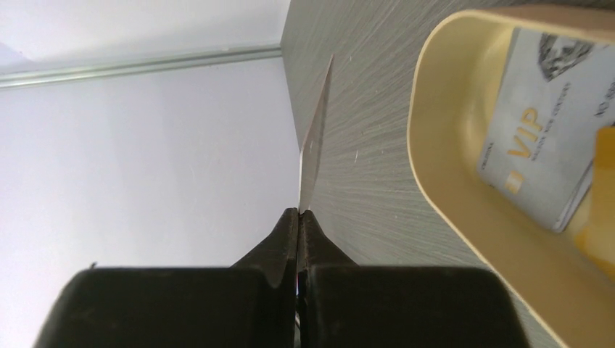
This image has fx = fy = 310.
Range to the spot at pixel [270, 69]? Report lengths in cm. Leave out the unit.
88.7

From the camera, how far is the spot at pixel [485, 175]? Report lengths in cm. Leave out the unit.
18.2

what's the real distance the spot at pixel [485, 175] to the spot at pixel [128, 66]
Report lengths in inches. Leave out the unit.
35.7

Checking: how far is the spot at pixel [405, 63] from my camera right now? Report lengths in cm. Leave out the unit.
25.8

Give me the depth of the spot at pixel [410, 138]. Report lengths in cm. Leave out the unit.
19.1

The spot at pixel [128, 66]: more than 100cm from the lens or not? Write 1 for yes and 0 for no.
0

